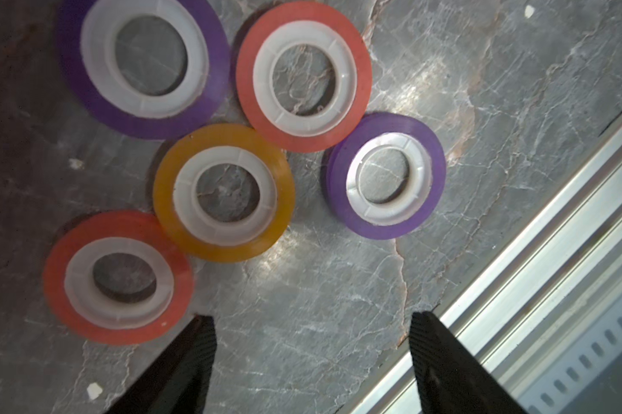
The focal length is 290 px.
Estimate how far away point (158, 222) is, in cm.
11.8
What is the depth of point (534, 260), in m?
0.162
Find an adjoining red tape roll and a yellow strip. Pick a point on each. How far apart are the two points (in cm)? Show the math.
Adjoining red tape roll: at (295, 24), depth ~ 10.4 cm
Yellow strip: at (215, 136), depth ~ 11.3 cm
Difference across the image ~ 4.9 cm
Depth difference = 11.3 - 10.4 = 0.9 cm
Total distance = sqrt(difference across the image**2 + depth difference**2) = sqrt(4.9**2 + 0.9**2) = 5.0 cm
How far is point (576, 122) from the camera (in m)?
0.145
